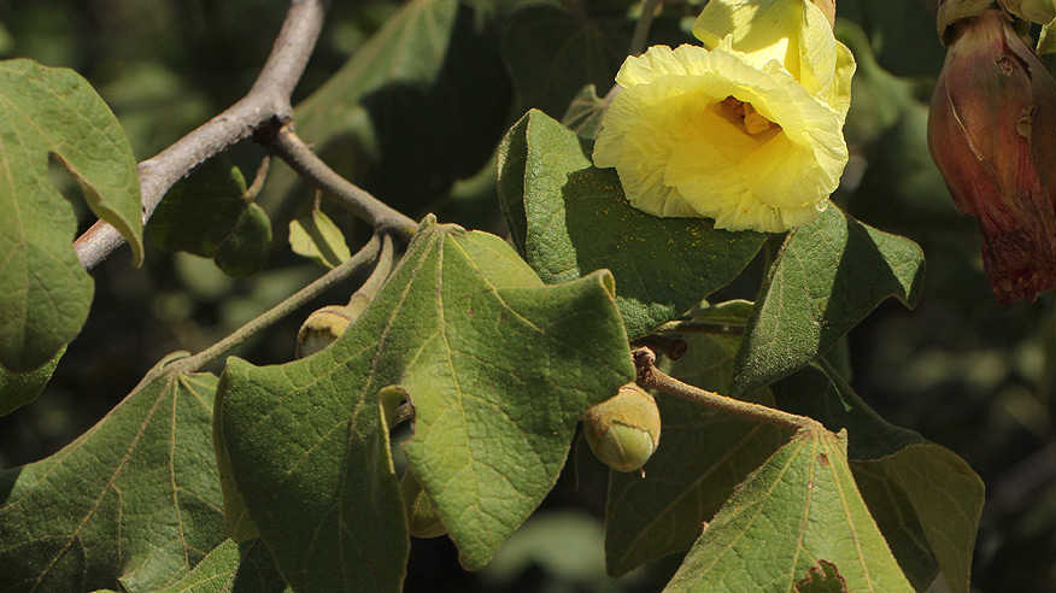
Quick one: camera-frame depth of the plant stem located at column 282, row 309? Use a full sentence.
Relative to the camera, the plant stem located at column 282, row 309 sits at a depth of 12.8 inches.

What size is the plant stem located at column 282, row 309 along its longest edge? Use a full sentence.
The longest visible dimension of the plant stem located at column 282, row 309 is 1.7 inches.

